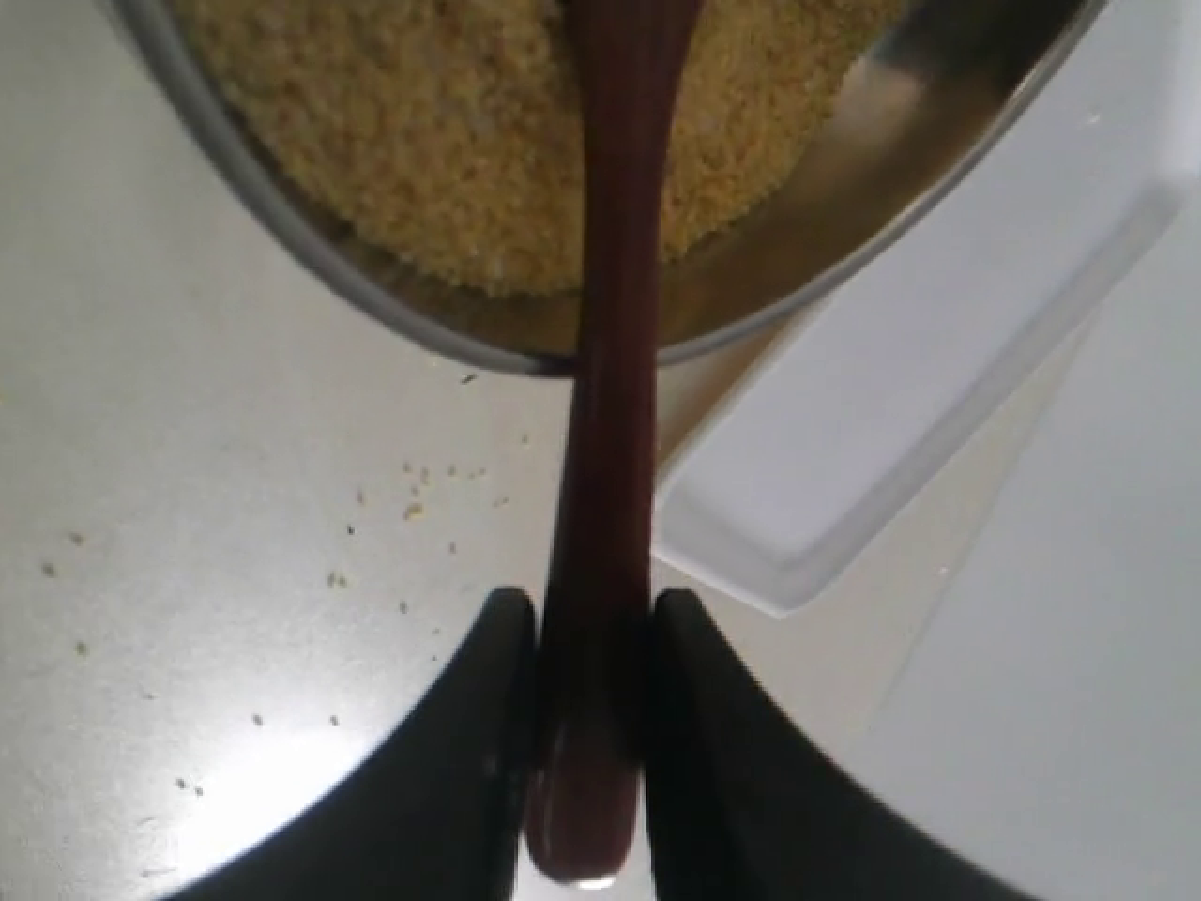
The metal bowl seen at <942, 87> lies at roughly 14 cm from the camera.
